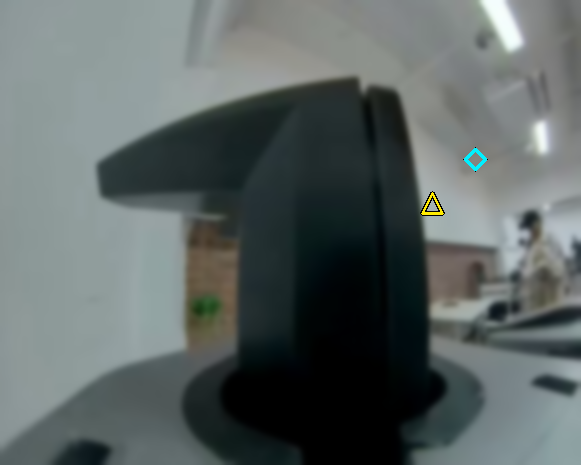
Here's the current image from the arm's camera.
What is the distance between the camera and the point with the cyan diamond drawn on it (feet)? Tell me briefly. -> Roughly 8.5 ft.
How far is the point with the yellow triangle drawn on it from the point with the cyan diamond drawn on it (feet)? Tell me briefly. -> Straight line: 7.2 ft.
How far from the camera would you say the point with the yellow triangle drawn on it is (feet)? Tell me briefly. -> That's 6.2 ft.
